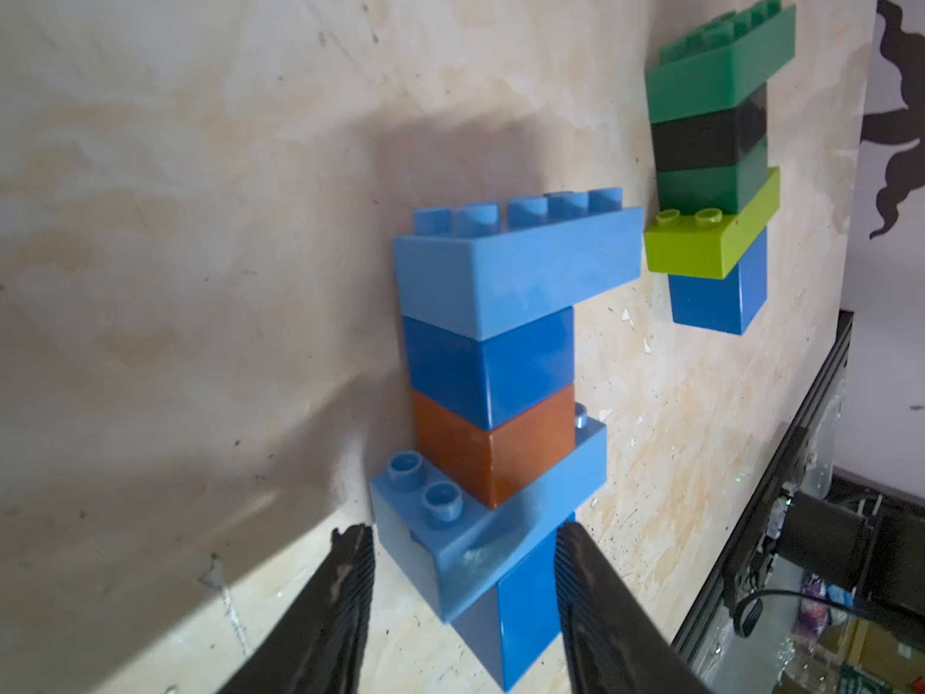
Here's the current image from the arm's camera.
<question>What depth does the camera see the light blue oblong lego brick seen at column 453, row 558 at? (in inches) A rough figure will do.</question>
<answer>In camera coordinates, the light blue oblong lego brick seen at column 453, row 558 has a depth of 3 inches.</answer>
